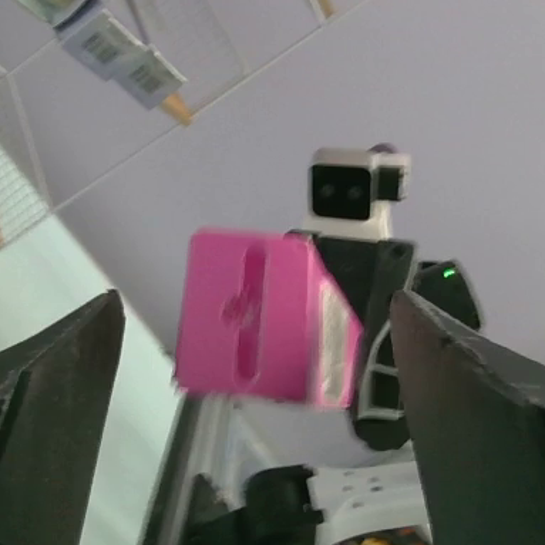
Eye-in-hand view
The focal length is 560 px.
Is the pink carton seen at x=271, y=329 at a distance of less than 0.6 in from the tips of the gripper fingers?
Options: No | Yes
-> No
